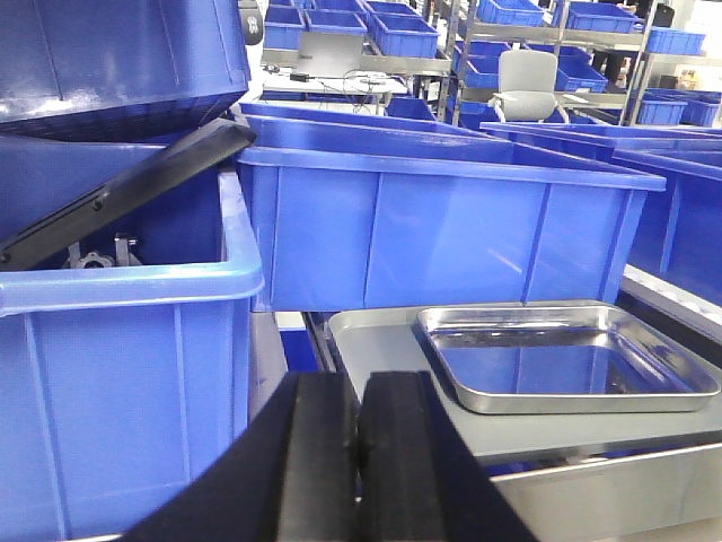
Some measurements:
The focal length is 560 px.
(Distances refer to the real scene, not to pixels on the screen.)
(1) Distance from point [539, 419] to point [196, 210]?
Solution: approximately 44.7 cm
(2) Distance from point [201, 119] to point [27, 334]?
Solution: approximately 57.9 cm
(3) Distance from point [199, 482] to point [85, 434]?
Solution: approximately 26.4 cm
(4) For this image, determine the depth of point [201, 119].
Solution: approximately 80.3 cm
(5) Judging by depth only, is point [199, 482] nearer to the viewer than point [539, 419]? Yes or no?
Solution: yes
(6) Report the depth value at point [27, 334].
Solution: approximately 27.3 cm
